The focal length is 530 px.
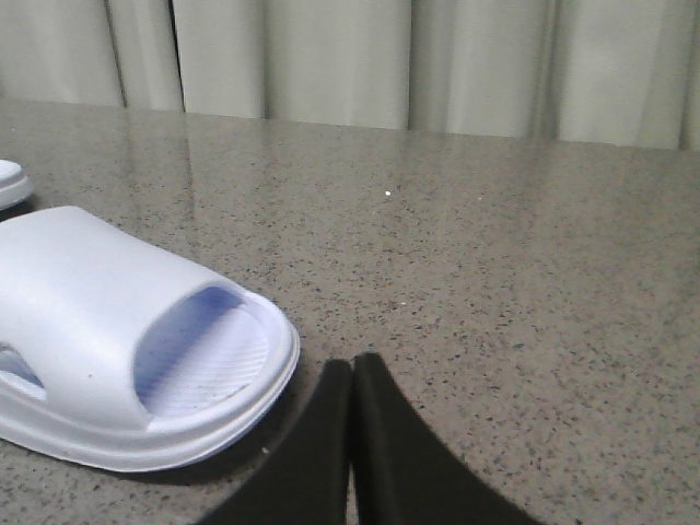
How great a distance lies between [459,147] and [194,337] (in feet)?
1.33

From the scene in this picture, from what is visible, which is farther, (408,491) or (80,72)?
(80,72)

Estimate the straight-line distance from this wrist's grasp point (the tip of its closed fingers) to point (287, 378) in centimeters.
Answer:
8.2

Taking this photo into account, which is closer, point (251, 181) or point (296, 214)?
point (296, 214)

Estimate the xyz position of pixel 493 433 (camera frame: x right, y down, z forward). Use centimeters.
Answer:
(5.4, 7.0, 20.8)

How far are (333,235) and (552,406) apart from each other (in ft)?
0.60

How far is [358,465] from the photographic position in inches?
3.60

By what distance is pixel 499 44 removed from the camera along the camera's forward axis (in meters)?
0.56

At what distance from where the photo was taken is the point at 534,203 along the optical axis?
0.42 meters

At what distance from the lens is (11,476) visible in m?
0.18

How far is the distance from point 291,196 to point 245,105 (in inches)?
10.22

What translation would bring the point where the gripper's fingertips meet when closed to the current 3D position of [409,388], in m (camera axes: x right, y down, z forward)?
(0.023, 0.027, 0.111)

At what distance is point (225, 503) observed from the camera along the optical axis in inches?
2.60

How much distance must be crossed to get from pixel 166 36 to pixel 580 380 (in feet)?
1.86

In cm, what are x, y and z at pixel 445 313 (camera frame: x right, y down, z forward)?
(4.8, 3.3, 28.1)

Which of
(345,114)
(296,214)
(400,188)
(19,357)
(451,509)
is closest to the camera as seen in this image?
(451,509)

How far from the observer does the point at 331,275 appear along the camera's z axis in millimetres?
311

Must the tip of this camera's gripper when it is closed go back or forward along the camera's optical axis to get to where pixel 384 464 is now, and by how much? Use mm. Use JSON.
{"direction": "back", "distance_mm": 44}

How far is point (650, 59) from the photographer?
0.56m

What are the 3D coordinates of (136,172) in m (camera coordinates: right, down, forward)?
(-0.182, -0.066, 0.450)

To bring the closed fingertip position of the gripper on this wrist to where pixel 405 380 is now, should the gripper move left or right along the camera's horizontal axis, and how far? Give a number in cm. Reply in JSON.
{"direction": "right", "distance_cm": 2.1}

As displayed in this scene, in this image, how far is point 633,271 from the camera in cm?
33.0

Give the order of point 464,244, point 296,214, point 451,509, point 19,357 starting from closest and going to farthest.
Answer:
point 451,509 < point 19,357 < point 464,244 < point 296,214

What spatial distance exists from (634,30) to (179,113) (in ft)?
1.64

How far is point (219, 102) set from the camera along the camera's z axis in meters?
0.63

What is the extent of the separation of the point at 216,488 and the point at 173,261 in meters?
0.10

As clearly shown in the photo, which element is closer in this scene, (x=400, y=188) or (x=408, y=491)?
(x=408, y=491)
